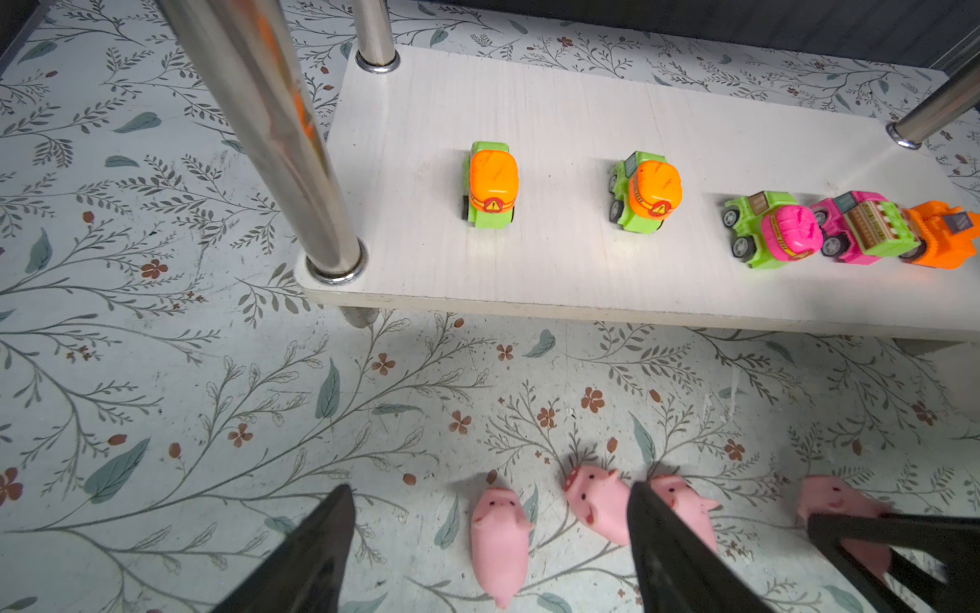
1. how far is the pig at pixel column 501, row 528 away from the gripper tips
10.2 centimeters
